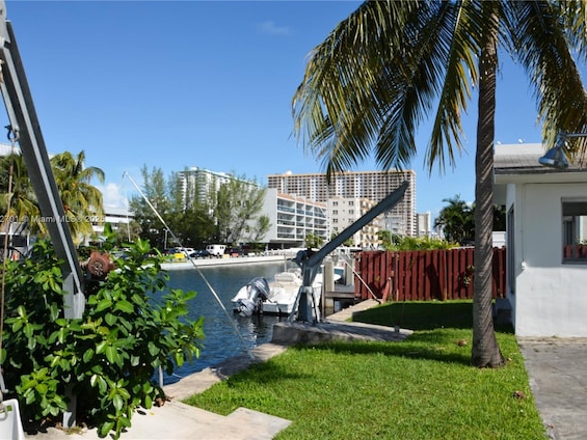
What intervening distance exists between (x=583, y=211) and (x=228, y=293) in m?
20.3

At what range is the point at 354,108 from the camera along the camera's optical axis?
7.51m

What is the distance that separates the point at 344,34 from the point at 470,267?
12.5 m

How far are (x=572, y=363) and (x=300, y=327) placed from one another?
4.59 metres

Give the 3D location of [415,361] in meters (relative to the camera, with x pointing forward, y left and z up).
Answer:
(7.90, -1.76, -2.05)

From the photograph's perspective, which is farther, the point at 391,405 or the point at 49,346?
the point at 391,405

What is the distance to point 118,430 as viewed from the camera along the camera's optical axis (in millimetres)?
4726

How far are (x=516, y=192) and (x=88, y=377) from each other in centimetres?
812

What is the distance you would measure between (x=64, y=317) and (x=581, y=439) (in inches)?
191

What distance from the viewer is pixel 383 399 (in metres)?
6.21

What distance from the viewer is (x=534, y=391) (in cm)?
646

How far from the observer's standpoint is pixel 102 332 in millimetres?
4820

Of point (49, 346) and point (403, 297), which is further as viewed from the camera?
point (403, 297)

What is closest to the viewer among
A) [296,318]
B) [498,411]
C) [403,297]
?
[498,411]

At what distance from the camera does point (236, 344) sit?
47.8 feet

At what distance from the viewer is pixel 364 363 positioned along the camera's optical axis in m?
7.88

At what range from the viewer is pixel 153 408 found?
564 centimetres

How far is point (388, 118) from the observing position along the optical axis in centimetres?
874

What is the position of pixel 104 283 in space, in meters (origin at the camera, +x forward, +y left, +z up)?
(5.20, 1.78, -0.60)

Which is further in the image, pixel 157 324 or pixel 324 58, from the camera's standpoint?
pixel 324 58

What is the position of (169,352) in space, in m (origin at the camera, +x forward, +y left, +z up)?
(5.40, 1.21, -1.30)

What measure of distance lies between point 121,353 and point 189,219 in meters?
73.6

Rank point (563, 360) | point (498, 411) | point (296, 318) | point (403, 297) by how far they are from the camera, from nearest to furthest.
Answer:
point (498, 411) < point (563, 360) < point (296, 318) < point (403, 297)
